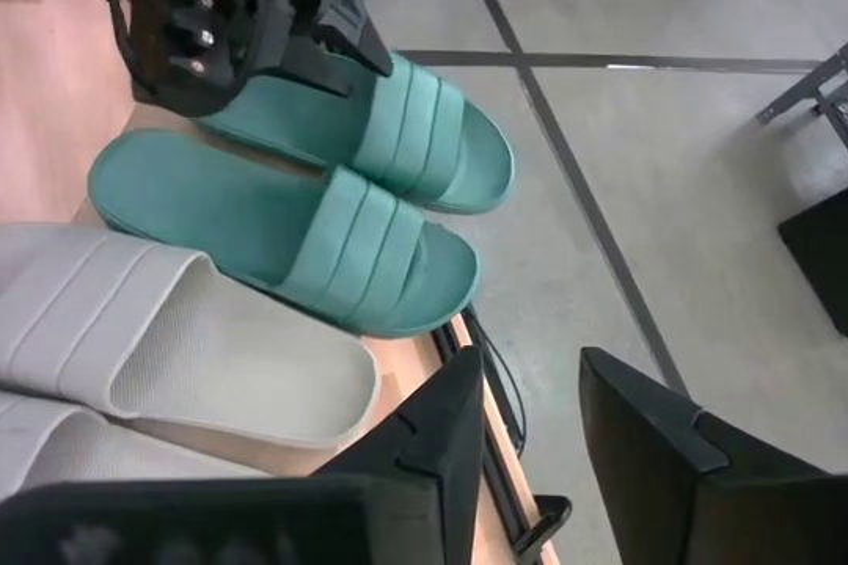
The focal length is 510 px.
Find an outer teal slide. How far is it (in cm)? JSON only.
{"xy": [325, 242], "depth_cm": 33.0}
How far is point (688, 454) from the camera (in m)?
0.062
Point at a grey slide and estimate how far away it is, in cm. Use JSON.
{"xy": [195, 352], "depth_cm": 30.6}
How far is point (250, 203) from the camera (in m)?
0.354
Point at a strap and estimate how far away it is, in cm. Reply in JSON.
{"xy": [80, 300], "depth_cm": 26.6}
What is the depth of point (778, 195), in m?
2.471
